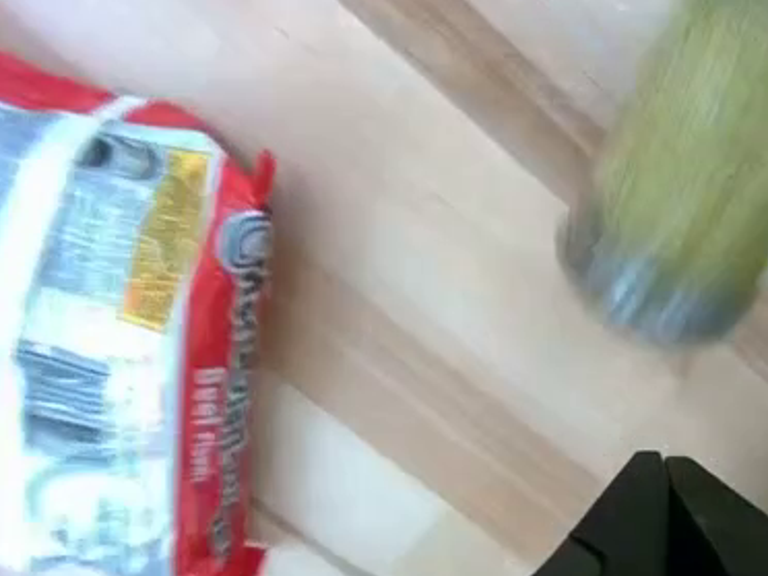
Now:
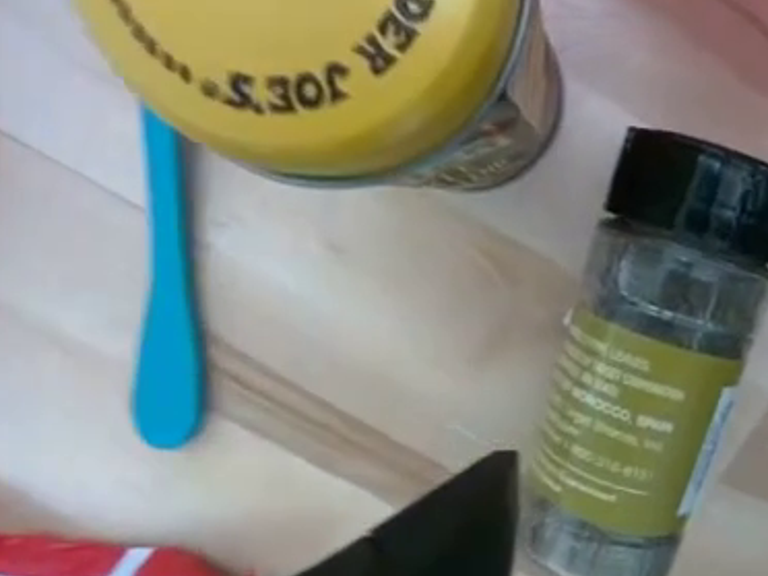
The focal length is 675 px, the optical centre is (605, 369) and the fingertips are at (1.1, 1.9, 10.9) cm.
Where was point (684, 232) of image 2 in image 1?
out of view
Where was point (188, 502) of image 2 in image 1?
[199, 48]
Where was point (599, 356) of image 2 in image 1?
out of view
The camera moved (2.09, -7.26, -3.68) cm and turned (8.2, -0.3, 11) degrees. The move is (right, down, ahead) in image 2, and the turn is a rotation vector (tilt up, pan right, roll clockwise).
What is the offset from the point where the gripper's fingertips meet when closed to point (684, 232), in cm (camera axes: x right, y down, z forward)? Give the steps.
Match in image 1: out of view, so can't triangulate
Estimated depth ≈ 12.2 cm
Right of the camera = (x - centre x) · depth / focal length = (684 - 605) · 12.2 / 675 = 1.4 cm
Down from the camera = (y - centre y) · depth / focal length = (232 - 369) · 12.2 / 675 = -2.5 cm
Offset = (right, down, depth) - fingertips = (1.4, -2.5, 12.2) - (1.1, 1.9, 10.9) = (0.3, -4.4, 1.3) cm
Between the fingers? no
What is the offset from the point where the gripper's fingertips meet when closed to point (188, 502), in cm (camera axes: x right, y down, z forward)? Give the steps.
Match in image 1: (199, 48)
Lens distortion: small
With the camera's turn undone = (199, 48) rotated by (-8.2, 0.3, -11) degrees = (180, 237)
Disparity in y = 237 - 502 = -265 px
Pixels from centre = 237 - 369 = -132 px
Depth = (focal length · move down - pixels from centre · move ahead) / disparity = (675 · (-7.26) - (-132) · (-3.68)) / (-265) = (-4900.5 - 485.76) / (-265) = -5386.26 / (-265) = 20.3 cm
Right of the camera ≈ -12.7 cm
Down from the camera ≈ 4.0 cm
Offset = (right, down, depth) - fingertips = (-12.7, 4.0, 20.3) - (1.1, 1.9, 10.9) = (-13.8, 2.1, 9.4) cm
Between the fingers? no
